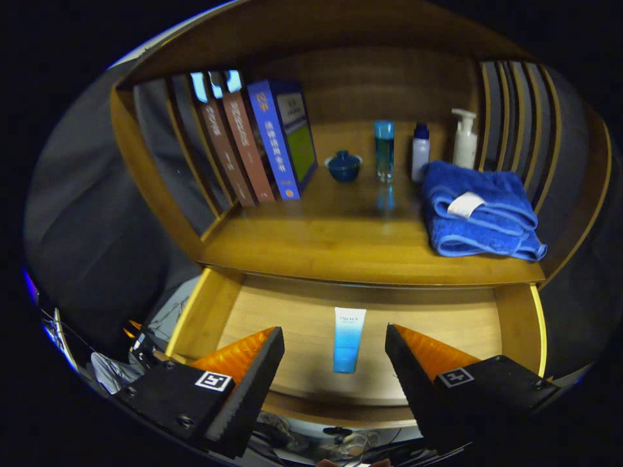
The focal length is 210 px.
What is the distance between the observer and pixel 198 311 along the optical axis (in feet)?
0.951

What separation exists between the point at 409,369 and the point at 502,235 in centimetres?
23.6

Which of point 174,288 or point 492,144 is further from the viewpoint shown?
point 174,288

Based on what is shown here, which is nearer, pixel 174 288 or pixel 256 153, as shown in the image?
pixel 256 153

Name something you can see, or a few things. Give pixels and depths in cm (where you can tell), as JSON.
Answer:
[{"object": "countertop", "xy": [329, 240], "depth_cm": 30.9}, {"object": "towel", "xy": [479, 214], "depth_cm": 20.4}, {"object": "tube", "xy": [348, 340]}, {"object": "open drawer", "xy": [518, 325]}]

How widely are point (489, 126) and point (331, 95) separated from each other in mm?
342

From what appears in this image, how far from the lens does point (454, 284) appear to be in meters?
0.204

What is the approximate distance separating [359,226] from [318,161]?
0.898 ft

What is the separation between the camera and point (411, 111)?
339 mm

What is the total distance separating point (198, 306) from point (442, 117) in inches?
24.28

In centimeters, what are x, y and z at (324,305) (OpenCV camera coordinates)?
(2.0, 13.7, 33.6)

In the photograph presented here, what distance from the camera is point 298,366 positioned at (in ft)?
0.886

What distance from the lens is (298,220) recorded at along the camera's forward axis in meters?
0.362

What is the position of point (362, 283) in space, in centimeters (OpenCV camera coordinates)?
(6.0, 6.8, 24.1)

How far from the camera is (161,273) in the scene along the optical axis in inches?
36.88

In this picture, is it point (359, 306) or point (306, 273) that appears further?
point (359, 306)

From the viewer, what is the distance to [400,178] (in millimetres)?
414

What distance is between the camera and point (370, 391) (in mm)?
214
